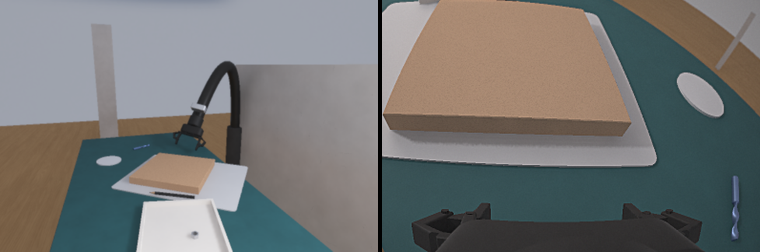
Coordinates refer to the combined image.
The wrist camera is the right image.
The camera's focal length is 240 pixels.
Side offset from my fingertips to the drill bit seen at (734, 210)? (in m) Right by 0.202 m
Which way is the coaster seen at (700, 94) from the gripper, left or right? Right
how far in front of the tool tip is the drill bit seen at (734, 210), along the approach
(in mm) 49 mm
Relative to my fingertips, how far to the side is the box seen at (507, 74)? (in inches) Left by 1.7 in
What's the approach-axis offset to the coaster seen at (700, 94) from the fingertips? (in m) 0.165 m
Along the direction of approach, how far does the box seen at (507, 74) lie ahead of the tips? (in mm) 81 mm
